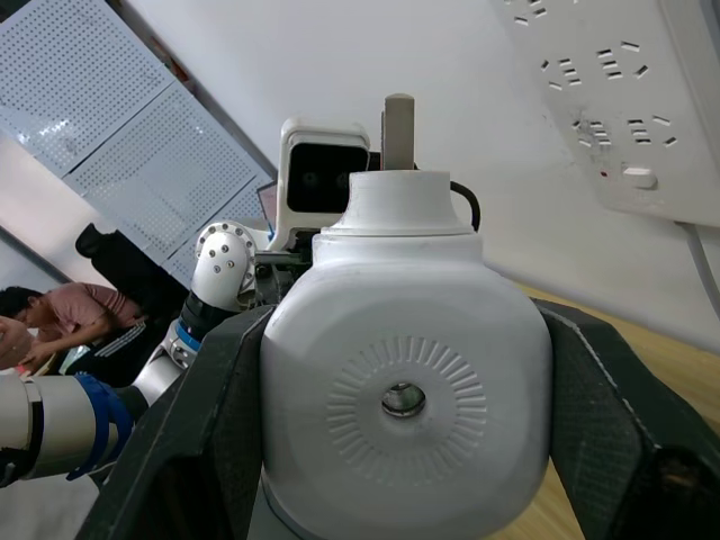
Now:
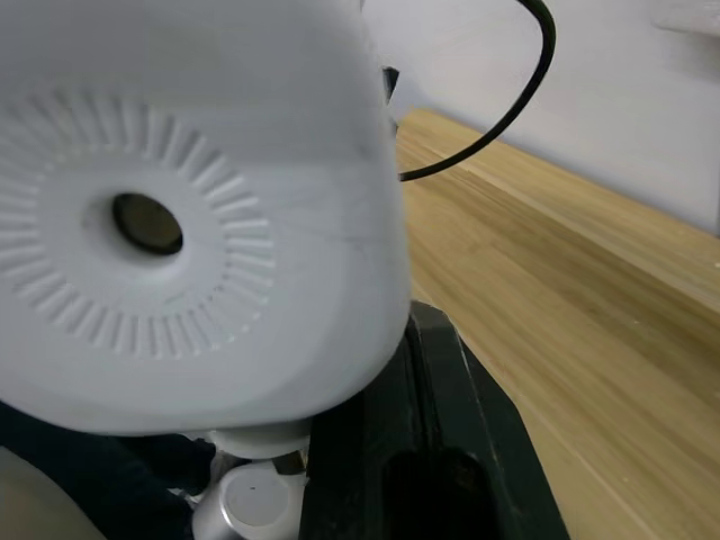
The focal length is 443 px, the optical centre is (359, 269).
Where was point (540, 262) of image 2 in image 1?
hidden
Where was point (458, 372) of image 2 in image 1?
on the gripper
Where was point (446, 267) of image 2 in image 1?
hidden
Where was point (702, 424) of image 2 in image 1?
out of view
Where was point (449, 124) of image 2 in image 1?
hidden
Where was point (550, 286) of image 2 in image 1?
hidden
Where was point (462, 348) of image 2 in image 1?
on the gripper
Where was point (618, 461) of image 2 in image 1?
out of view
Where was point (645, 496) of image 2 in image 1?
out of view
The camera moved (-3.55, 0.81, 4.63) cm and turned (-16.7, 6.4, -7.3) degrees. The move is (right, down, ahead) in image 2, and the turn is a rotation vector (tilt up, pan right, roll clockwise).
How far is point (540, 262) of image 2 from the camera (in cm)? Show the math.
In image 1: hidden, so can't triangulate
Estimated depth ≈ 39.0 cm
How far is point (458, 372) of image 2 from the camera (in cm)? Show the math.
In image 1: it moves with the camera, so can't triangulate
Estimated depth ≈ 6.7 cm
